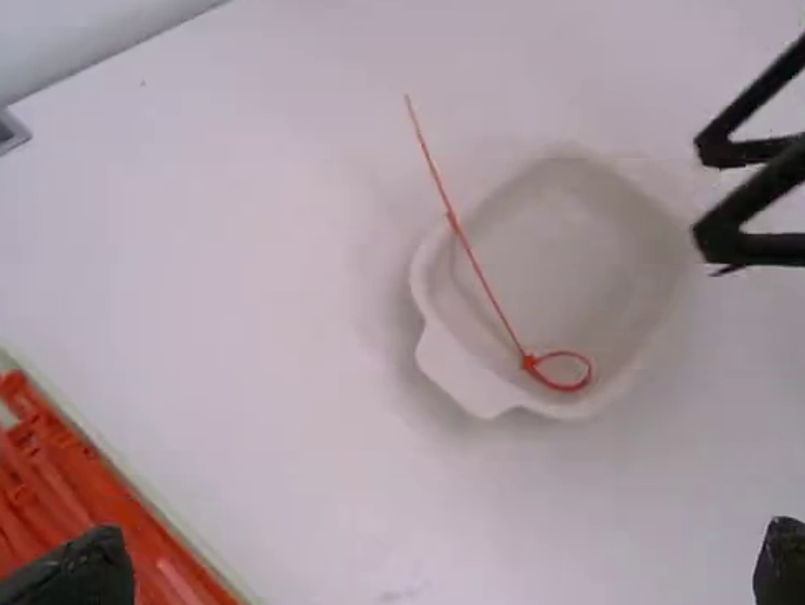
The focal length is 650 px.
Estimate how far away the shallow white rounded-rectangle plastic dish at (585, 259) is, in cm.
40.8
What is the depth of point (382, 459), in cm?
34.9
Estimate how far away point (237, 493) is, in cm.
32.4
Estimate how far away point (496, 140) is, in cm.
48.2
